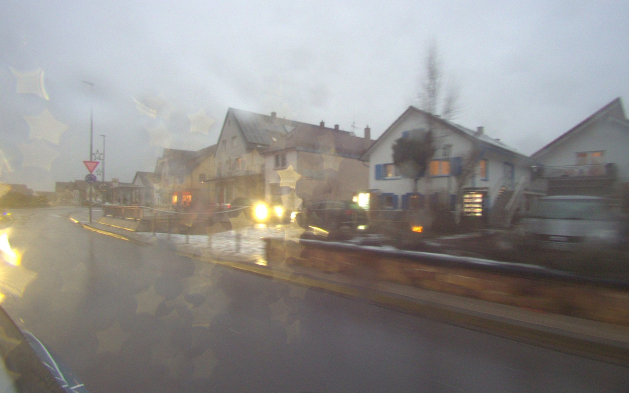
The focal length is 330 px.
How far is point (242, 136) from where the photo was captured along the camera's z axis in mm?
37982

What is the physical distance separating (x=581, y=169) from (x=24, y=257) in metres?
35.6

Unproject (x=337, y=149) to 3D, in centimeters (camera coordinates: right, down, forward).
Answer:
(292, -467, 3451)

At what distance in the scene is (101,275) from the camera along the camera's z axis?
65.8ft

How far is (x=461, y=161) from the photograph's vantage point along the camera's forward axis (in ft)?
66.4

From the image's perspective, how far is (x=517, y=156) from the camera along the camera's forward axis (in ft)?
76.2

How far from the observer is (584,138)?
27092 mm

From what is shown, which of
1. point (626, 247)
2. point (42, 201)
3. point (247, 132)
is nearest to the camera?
point (626, 247)

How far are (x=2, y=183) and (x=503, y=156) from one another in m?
36.2

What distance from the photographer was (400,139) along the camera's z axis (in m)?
20.7

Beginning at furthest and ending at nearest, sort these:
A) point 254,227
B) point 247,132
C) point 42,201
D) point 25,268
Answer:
point 42,201
point 247,132
point 254,227
point 25,268

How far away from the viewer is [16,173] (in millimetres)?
23889

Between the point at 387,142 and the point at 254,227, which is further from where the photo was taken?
the point at 387,142

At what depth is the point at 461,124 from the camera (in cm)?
994

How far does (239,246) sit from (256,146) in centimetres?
2868

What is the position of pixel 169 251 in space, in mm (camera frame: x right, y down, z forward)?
(-4030, 1572, 9390)

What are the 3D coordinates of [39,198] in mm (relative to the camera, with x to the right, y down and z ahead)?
(-37551, 381, 45439)

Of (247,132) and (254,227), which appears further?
(247,132)

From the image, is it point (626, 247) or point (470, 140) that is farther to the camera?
point (470, 140)

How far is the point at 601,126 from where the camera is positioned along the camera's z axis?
26.3m

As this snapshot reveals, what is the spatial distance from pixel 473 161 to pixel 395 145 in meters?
4.76

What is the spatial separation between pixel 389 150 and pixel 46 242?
2058 cm

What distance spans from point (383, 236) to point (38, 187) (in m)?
20.4
